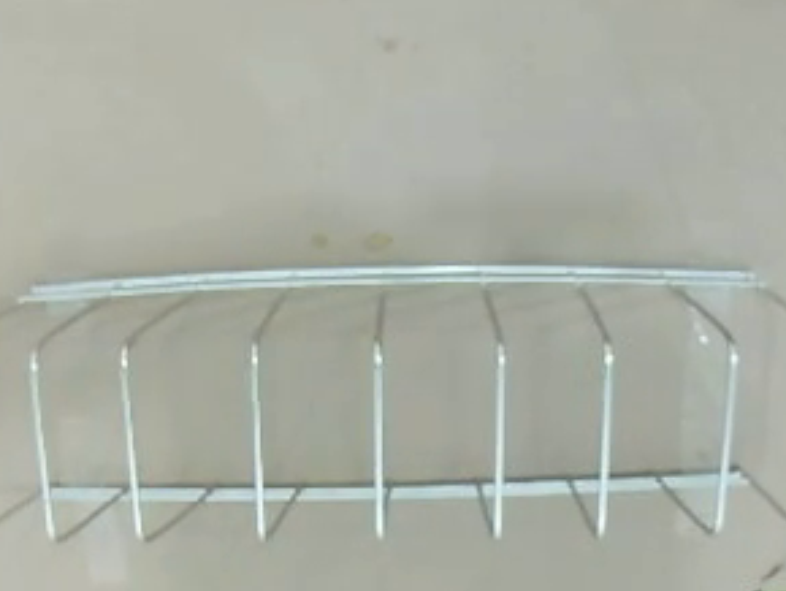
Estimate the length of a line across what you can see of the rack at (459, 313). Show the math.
True size ≈ 11.3 cm
Edges: (382, 266), (384, 537)
Size in pixels = √((384 - 382)² + (537 - 266)²) = 271 px
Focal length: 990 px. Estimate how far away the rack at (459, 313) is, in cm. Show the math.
Depth = focal length · true size / size in pixels = 990 · 11.3 / 271 = 41.3 cm
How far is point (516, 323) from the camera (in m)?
0.396
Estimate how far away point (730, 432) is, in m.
0.409
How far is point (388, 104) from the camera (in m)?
0.372
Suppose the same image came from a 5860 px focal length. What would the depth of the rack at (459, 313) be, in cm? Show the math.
Depth = focal length · true size / size in pixels = 5860 · 11.3 / 271 = 244.3 cm
